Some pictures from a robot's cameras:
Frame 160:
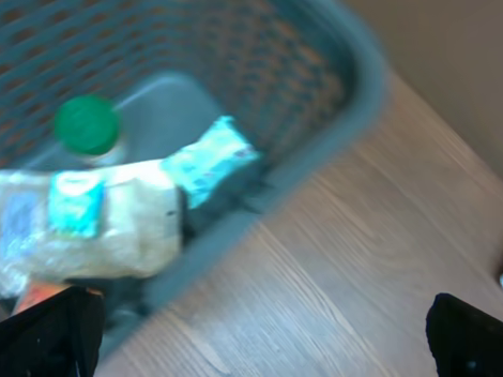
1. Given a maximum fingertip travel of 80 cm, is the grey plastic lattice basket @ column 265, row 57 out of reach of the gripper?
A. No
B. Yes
A. No
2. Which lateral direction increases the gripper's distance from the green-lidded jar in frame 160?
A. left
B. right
B. right
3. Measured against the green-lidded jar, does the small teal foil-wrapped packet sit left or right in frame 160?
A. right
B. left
A. right
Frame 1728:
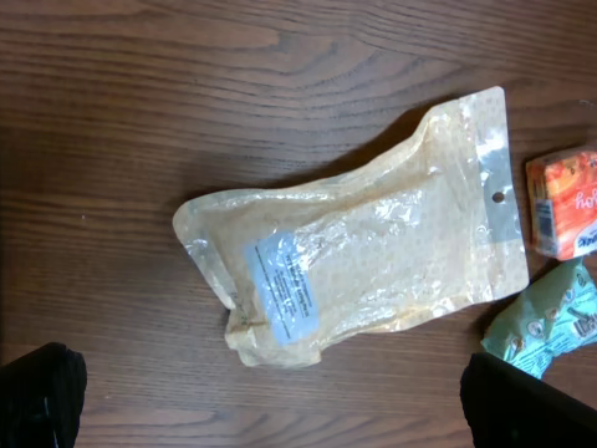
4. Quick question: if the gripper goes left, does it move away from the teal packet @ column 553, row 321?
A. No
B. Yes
B. Yes
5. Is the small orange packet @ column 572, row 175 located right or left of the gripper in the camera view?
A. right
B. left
A. right
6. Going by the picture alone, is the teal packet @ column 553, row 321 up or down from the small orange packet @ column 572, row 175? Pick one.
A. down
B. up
A. down
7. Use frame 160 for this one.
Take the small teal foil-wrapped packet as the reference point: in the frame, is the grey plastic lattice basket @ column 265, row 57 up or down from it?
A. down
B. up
B. up
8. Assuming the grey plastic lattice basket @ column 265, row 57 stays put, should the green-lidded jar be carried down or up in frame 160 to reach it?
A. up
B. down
A. up
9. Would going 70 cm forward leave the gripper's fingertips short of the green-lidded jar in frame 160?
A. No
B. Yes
A. No
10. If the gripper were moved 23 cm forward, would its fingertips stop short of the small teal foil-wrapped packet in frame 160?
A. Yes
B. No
A. Yes
